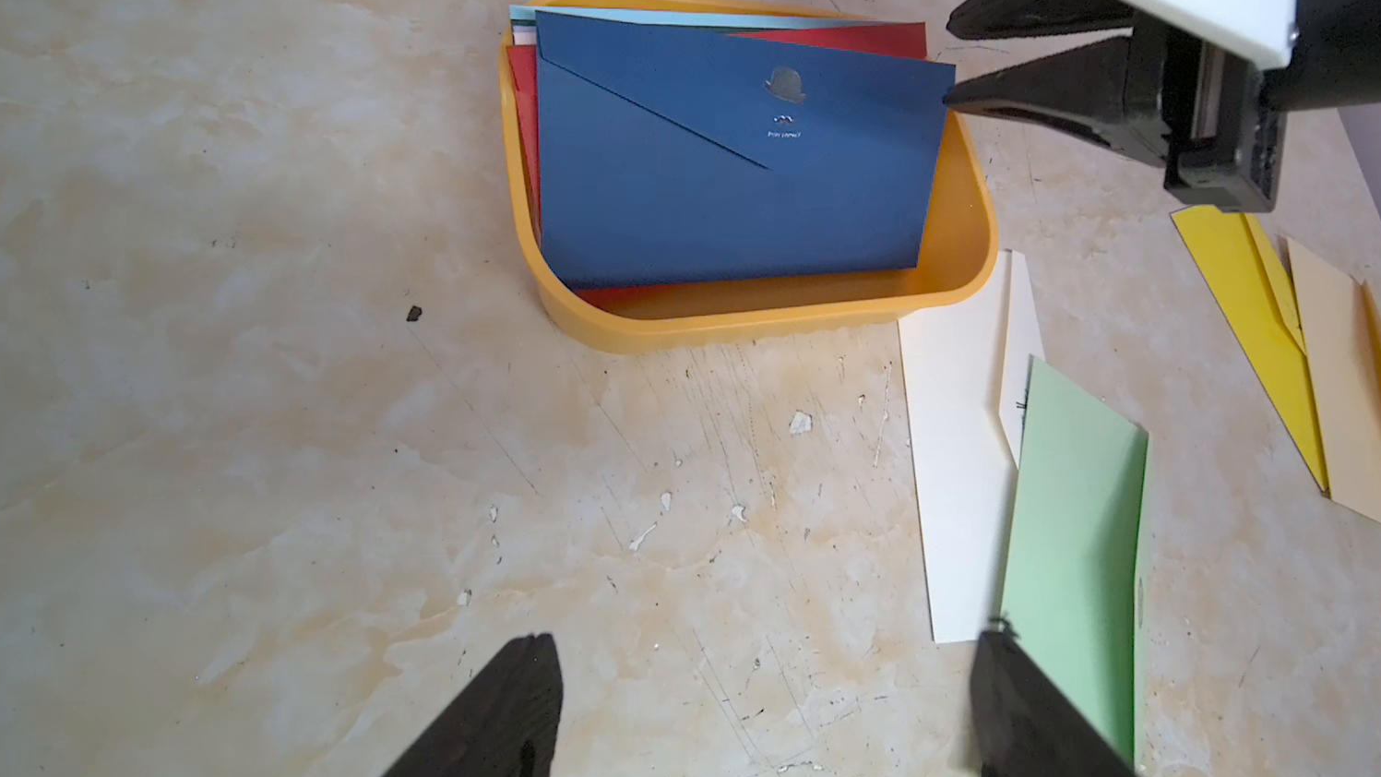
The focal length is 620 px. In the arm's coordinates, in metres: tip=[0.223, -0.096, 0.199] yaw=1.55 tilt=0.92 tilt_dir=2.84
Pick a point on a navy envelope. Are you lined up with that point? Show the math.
Navy envelope: pixel (720, 194)
Spot straight below the gripper: (595, 629)
Gap right in the image ≈ 0.034 m
Gap up in the image ≈ 0.176 m
Image right, in the arm's axes = (cos(yaw), sin(yaw)) = (cos(1.55), sin(1.55)) = (0.021, 1.000)
Image up, in the arm's axes = (-sin(yaw), cos(yaw)) = (-1.000, 0.021)
Move = gap right × image right + gap up × image up = 0.034 × (0.021, 1.000) + 0.176 × (-1.000, 0.021) = (-0.175, 0.038) m
Target = tip + move = (0.223, -0.096) + (-0.175, 0.038) = (0.048, -0.058) m
Distance to move = √((-0.175)² + 0.038²) = 0.179 m
Lined up (within 0.02 m)? 0.179 ≥ 0.02, so no
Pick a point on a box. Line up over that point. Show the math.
Box: pixel (779, 323)
Spot straight below the gripper: (595, 629)
Gap right in the image ≈ 0.059 m
Gap up in the image ≈ 0.112 m
Image right, in the arm's axes = (cos(yaw), sin(yaw)) = (cos(1.55), sin(1.55)) = (0.021, 1.000)
Image up, in the arm's axes = (-sin(yaw), cos(yaw)) = (-1.000, 0.021)
Move = gap right × image right + gap up × image up = 0.059 × (0.021, 1.000) + 0.112 × (-1.000, 0.021) = (-0.111, 0.061) m
Target = tip + move = (0.223, -0.096) + (-0.111, 0.061) = (0.112, -0.035) m
Distance to move = √((-0.111)² + 0.061²) = 0.127 m
Lined up before moving (within 0.02 m)? 0.127 ≥ 0.02, so no
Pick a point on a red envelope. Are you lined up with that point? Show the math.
Red envelope: pixel (847, 39)
Spot straight below the gripper: (595, 629)
Gap right in the image ≈ 0.092 m
Gap up in the image ≈ 0.257 m
Image right, in the arm's axes = (cos(yaw), sin(yaw)) = (cos(1.55), sin(1.55)) = (0.021, 1.000)
Image up, in the arm's axes = (-sin(yaw), cos(yaw)) = (-1.000, 0.021)
Move = gap right × image right + gap up × image up = 0.092 × (0.021, 1.000) + 0.257 × (-1.000, 0.021) = (-0.255, 0.097) m
Target = tip + move = (0.223, -0.096) + (-0.255, 0.097) = (-0.032, 0.001) m
Distance to move = √((-0.255)² + 0.097²) = 0.273 m
Lined up (within 0.02 m)? 0.273 ≥ 0.02, so no
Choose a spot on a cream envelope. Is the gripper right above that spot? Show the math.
Cream envelope: pixel (951, 460)
Spot straight below the gripper: (595, 629)
Gap right in the image ≈ 0.190 m
Gap up in the image ≈ 0.078 m
Image right, in the arm's axes = (cos(yaw), sin(yaw)) = (cos(1.55), sin(1.55)) = (0.021, 1.000)
Image up, in the arm's axes = (-sin(yaw), cos(yaw)) = (-1.000, 0.021)
Move = gap right × image right + gap up × image up = 0.190 × (0.021, 1.000) + 0.078 × (-1.000, 0.021) = (-0.074, 0.192) m
Target = tip + move = (0.223, -0.096) + (-0.074, 0.192) = (0.149, 0.096) m
Distance to move = √((-0.074)² + 0.192²) = 0.206 m
Lined up (within 0.02 m)? 0.206 ≥ 0.02, so no
